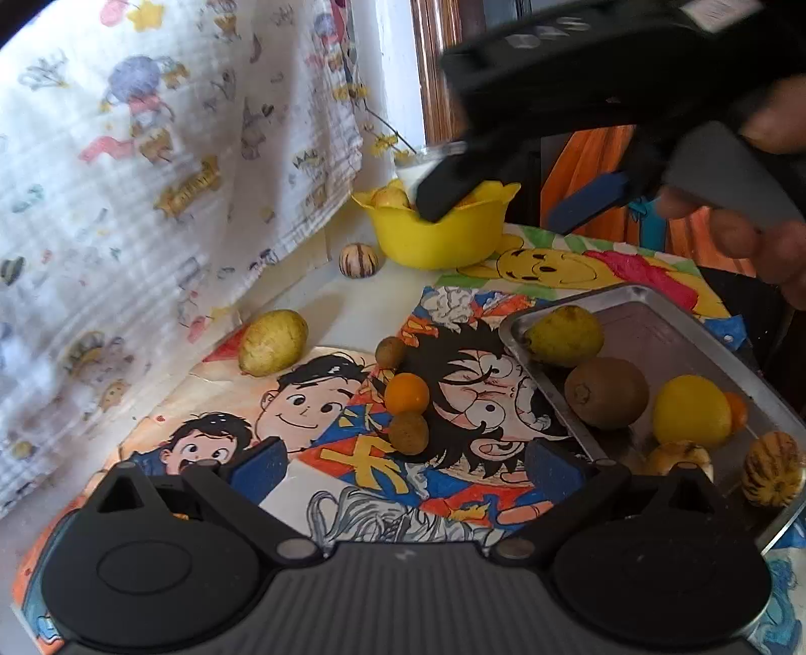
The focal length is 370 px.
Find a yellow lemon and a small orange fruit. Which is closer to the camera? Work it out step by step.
Yellow lemon: pixel (692, 410), depth: about 18.4 cm
Small orange fruit: pixel (407, 390), depth: about 26.2 cm
Comparison: 18.4 < 26.2
Closer: yellow lemon
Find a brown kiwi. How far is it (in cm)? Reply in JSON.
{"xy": [605, 390], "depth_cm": 21.8}
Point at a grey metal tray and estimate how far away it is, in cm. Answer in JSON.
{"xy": [648, 330], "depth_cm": 31.9}
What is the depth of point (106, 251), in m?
0.171
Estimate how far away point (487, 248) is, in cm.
45.8
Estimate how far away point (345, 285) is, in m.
0.476
